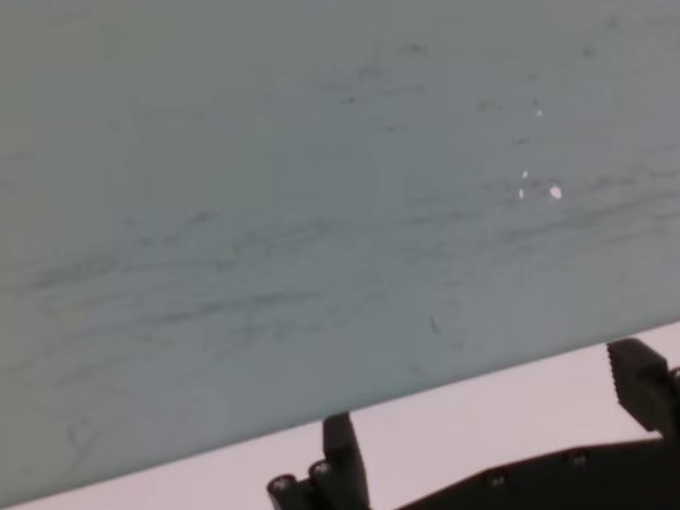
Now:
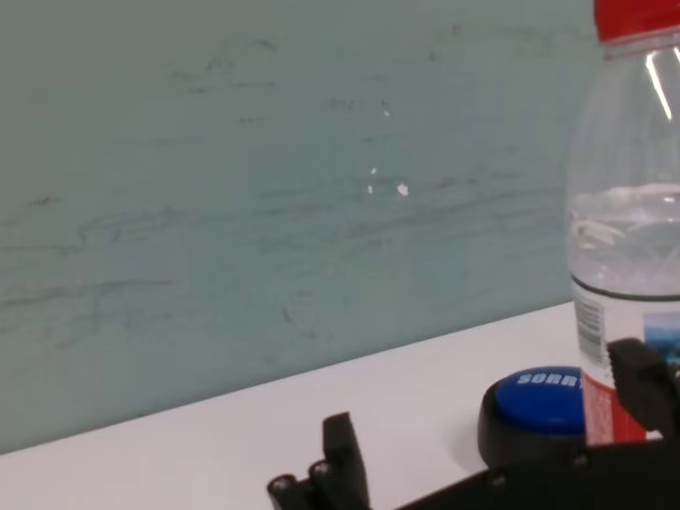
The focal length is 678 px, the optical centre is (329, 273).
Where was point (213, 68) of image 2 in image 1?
[362, 77]
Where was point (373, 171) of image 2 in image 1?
[524, 175]
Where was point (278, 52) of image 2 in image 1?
[427, 57]
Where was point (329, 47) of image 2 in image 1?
[479, 47]
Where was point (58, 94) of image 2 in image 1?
[214, 111]
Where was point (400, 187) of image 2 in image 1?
[553, 190]
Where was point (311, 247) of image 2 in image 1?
[457, 256]
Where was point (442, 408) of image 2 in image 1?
[616, 426]
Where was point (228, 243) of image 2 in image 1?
[375, 253]
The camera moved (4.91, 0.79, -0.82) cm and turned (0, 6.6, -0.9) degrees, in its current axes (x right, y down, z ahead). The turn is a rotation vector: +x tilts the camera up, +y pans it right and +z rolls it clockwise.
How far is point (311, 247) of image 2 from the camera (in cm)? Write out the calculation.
Match in image 1: (457, 256)
Lens distortion: small
Without the rotation = (457, 256) rotated by (0, -6.6, 0.9) degrees = (378, 258)
Parallax in x = 378 − 311 = 67 px
Pixels from centre = 378 − 329 = 49 px
Depth = (focal length × move right − pixels from centre × move ahead) / parallax = (678 × 4.91 − 49 × (-0.82)) / 67 = (3328.98 − (-40.18)) / 67 = 3369.16 / 67 = 50.3 cm
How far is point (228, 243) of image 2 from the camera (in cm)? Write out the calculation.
Match in image 1: (375, 253)
Lens distortion: small
Without the rotation = (375, 253) rotated by (0, -6.6, 0.9) degrees = (297, 253)
Parallax in x = 297 − 228 = 69 px
Pixels from centre = 297 − 329 = -32 px
Depth = (focal length × move right − pixels from centre × move ahead) / parallax = (678 × 4.91 − (-32) × (-0.82)) / 69 = (3328.98 − 26.24) / 69 = 3302.74 / 69 = 47.9 cm
